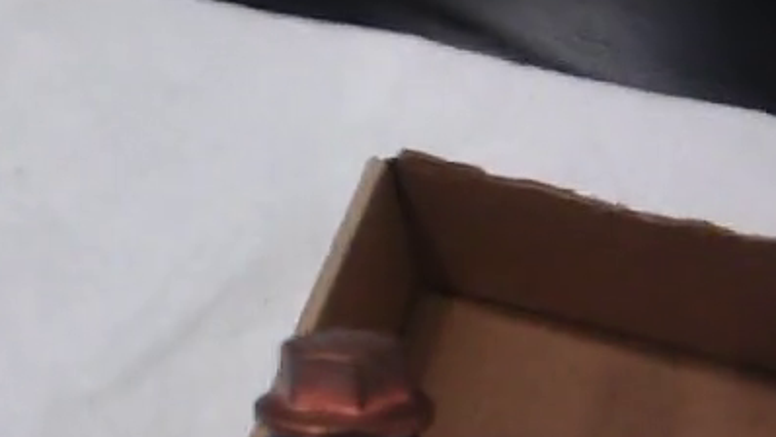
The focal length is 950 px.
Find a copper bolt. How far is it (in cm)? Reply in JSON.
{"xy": [344, 385], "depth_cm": 10.0}
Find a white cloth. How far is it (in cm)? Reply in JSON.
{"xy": [28, 201], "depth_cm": 30.9}
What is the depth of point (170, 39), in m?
0.34
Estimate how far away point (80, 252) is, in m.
0.30
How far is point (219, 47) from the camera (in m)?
0.33
